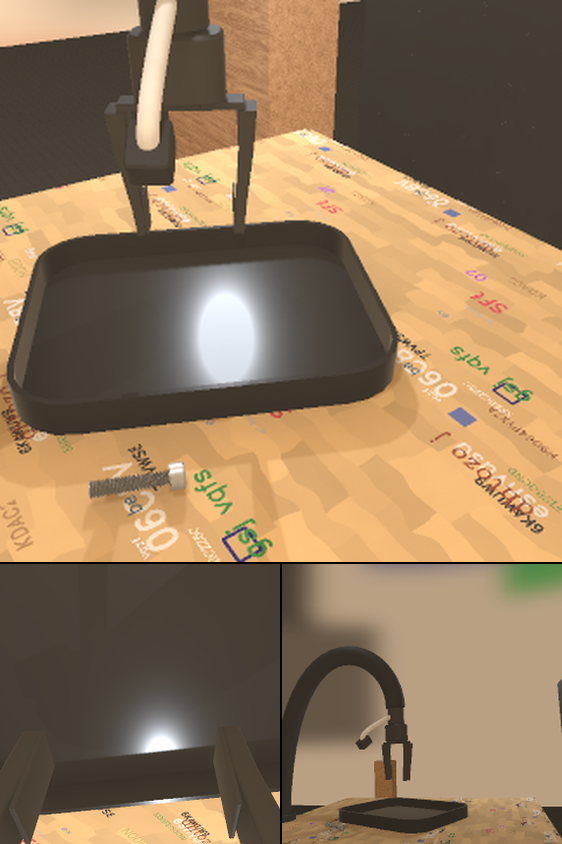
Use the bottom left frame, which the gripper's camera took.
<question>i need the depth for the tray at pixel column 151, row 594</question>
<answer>around 8.0 inches</answer>
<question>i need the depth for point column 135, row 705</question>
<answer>around 10.1 inches</answer>
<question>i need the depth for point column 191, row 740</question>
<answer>around 11.0 inches</answer>
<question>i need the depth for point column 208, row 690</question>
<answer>around 9.7 inches</answer>
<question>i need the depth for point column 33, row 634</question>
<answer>around 8.8 inches</answer>
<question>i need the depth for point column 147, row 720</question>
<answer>around 10.5 inches</answer>
